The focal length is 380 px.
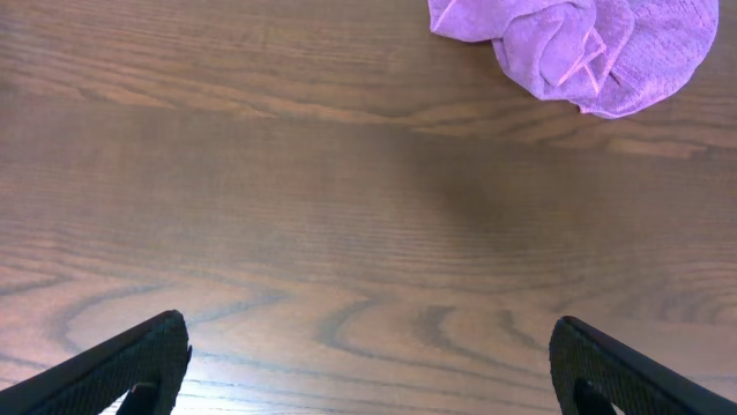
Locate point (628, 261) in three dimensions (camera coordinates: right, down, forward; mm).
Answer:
(269, 56, 386)

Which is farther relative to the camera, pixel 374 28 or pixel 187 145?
pixel 374 28

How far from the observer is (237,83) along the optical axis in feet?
1.311

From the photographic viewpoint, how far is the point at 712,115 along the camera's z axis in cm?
44.4

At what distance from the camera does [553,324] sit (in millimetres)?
362

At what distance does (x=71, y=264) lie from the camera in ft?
1.104

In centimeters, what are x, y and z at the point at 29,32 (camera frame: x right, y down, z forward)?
(-36.2, -18.6, 39.4)

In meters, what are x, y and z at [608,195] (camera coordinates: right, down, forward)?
(0.258, -0.012, 0.404)

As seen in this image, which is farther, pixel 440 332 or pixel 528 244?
pixel 528 244

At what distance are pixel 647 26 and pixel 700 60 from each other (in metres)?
0.073

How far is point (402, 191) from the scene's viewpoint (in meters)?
0.384

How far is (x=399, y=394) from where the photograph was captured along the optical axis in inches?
13.12

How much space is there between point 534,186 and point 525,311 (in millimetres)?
130

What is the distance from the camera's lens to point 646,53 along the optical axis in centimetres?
41.0

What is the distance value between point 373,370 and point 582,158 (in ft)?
1.035

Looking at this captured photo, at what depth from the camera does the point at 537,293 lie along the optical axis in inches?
14.52

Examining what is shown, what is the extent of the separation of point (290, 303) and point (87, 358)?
28.6 centimetres

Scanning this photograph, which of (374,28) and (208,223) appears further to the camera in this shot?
(374,28)

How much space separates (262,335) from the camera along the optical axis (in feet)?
1.102

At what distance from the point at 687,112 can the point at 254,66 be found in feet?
1.658

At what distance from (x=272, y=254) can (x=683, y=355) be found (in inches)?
16.17
